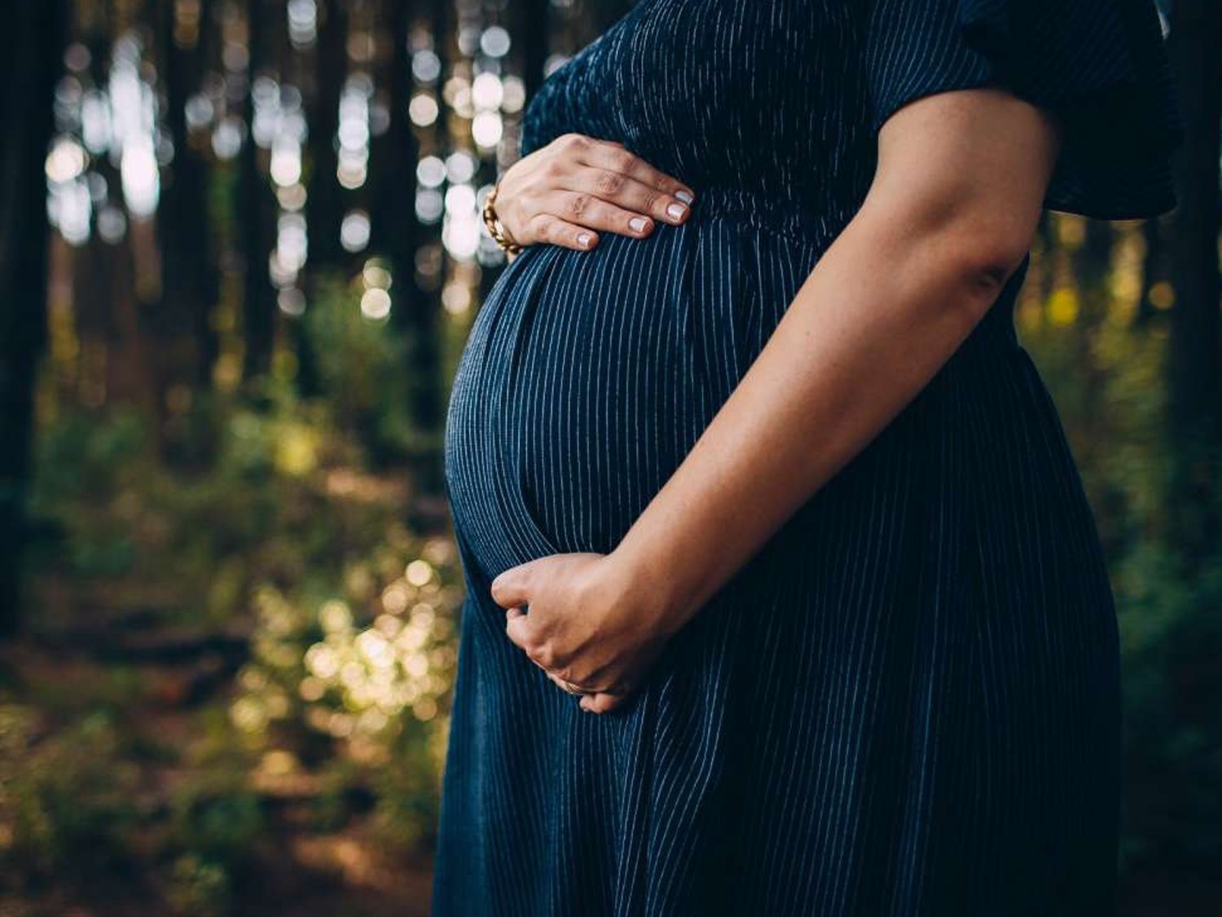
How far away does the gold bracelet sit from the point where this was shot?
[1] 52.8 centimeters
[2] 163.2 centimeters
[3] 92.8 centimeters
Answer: [3] 92.8 centimeters
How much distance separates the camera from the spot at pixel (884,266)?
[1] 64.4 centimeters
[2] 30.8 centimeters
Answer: [1] 64.4 centimeters
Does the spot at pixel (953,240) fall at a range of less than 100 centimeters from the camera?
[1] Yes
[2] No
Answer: [1] Yes
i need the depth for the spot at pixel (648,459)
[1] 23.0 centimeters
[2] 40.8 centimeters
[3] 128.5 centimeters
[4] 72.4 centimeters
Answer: [4] 72.4 centimeters
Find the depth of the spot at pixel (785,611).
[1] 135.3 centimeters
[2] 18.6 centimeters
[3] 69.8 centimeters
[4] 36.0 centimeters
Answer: [3] 69.8 centimeters
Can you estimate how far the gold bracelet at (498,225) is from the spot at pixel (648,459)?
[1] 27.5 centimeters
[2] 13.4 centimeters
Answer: [1] 27.5 centimeters
